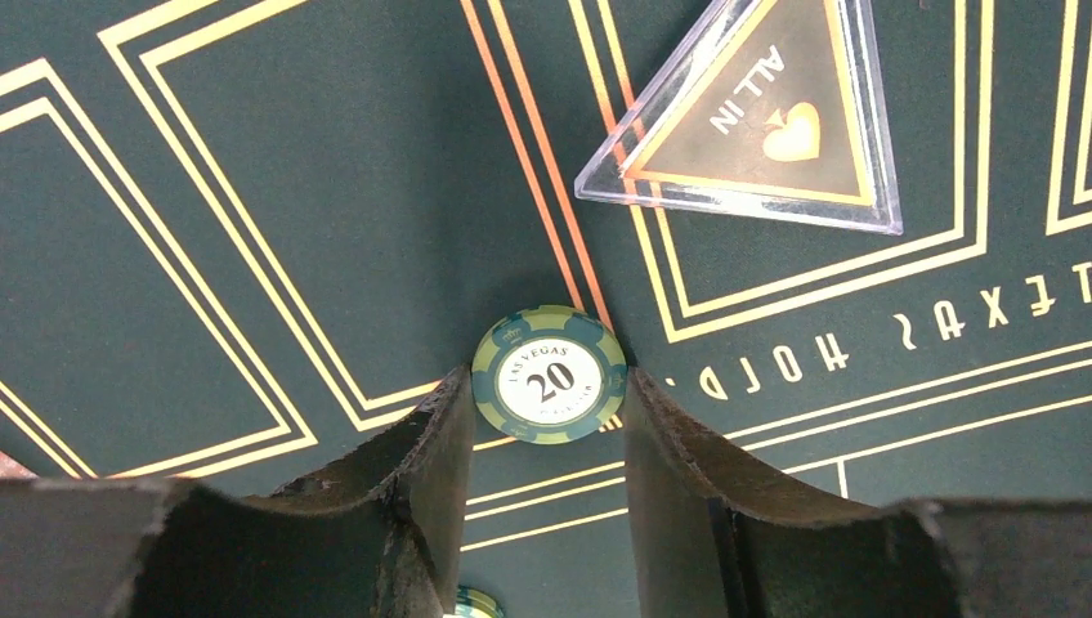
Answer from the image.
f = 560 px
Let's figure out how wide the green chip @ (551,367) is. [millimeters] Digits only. 38
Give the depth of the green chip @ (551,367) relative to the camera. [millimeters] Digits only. 137
